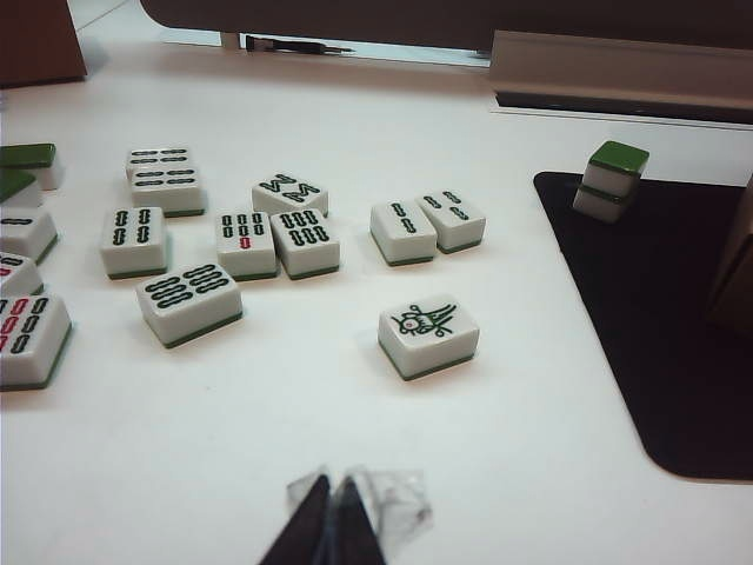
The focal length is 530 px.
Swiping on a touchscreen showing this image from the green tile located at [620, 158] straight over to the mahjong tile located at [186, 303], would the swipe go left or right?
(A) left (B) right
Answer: A
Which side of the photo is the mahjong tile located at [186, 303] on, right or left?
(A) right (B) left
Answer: B
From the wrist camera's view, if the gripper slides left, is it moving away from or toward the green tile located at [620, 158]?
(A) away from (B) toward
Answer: A
